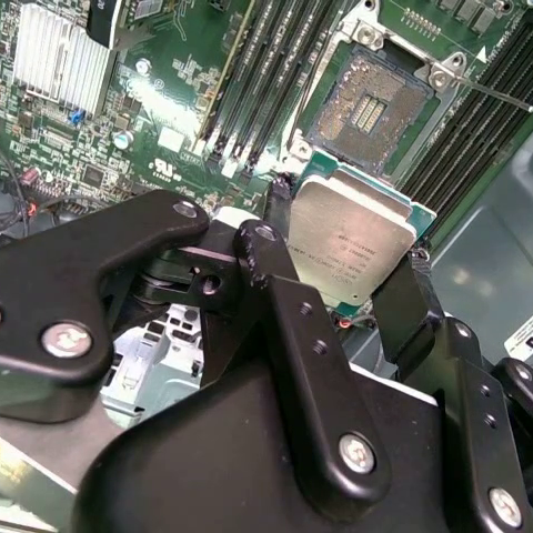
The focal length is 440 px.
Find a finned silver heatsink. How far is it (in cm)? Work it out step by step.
Pixel: (61, 66)
Edges: (47, 98), (73, 23)
Apparent size = sqrt((73 - 47)^2 + (98 - 23)^2) = 79 px
Actual size ≈ 4.4 cm
Depth = focal length * actual size / apparent size = 440 * 4.4 / 79 = 24.5 cm
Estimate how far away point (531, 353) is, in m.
0.196
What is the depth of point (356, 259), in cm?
15.0
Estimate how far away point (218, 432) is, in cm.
6.3
